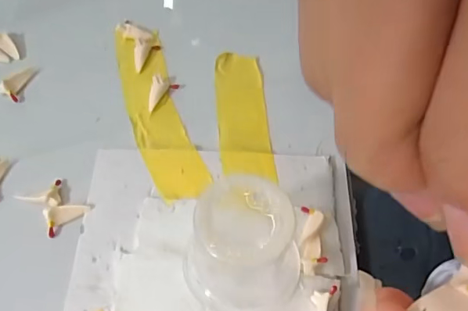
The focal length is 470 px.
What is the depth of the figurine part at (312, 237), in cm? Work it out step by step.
Edge pixels: (311, 208), (313, 275)
Real span: about 2.3 cm
Apparent span = sqrt((313 - 311)^2 + (275 - 208)^2) = 67 px
Depth = focal length * real span / apparent span = 470 * 2.3 / 67 = 16.1 cm
